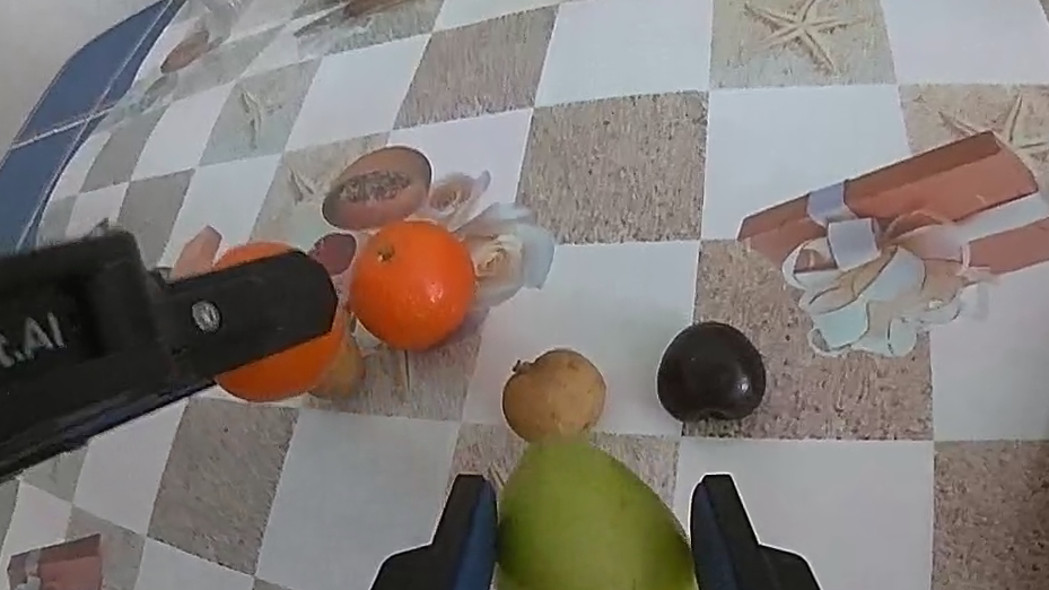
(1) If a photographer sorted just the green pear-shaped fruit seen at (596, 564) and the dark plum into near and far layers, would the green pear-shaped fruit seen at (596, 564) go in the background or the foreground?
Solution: The foreground.
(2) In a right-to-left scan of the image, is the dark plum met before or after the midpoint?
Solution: Before.
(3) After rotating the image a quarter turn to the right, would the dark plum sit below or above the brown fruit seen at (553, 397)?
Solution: Below.
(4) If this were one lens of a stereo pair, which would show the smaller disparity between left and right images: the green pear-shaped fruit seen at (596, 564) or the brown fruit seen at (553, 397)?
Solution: The brown fruit.
